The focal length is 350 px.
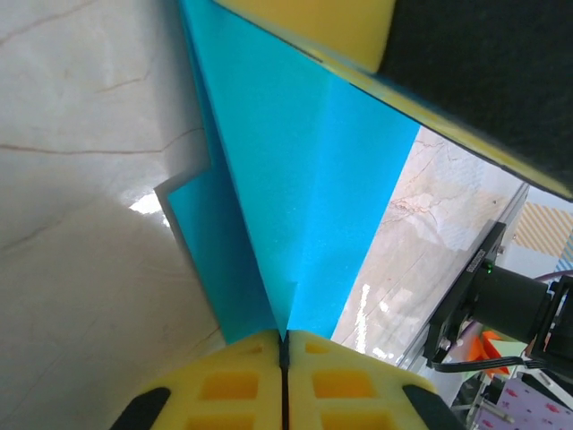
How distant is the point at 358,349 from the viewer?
18.0 centimetres

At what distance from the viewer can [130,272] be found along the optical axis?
6.5cm

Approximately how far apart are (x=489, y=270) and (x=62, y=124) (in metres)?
0.394

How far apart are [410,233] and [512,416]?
4.960 metres

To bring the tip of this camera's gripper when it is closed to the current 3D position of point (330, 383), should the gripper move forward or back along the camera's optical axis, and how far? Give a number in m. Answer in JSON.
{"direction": "back", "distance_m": 0.023}

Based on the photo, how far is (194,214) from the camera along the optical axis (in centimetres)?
7.1

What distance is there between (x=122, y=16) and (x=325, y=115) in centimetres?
5.3

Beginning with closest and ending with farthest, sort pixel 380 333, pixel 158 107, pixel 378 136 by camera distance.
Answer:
pixel 158 107 → pixel 378 136 → pixel 380 333

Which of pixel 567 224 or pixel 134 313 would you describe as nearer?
pixel 134 313

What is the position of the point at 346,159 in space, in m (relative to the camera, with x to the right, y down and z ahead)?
(0.020, -0.017, 0.106)

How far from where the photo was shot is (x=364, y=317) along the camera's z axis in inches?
6.76

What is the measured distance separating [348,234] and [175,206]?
7.1 centimetres

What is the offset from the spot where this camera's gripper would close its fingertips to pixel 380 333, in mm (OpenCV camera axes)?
(56, 32, 108)

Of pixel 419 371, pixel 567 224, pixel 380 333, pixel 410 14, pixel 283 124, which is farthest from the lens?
pixel 567 224

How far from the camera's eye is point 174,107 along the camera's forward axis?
0.061 metres

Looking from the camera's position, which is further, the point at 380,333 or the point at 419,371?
the point at 419,371

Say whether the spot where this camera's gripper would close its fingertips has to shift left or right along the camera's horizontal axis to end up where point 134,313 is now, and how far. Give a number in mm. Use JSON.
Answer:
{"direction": "left", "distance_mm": 30}

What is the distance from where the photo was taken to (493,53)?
0.030 m

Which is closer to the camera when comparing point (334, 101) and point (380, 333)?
point (334, 101)

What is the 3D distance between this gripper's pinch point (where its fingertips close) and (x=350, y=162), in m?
0.058

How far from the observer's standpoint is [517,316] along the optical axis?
0.325m

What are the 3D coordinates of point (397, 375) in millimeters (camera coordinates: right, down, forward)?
(22, 30, 65)

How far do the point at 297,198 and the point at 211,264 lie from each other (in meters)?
0.029

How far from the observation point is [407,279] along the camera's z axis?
0.679 feet

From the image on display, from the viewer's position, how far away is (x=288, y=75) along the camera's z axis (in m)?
0.077

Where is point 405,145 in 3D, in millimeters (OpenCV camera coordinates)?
(45, -26, 127)
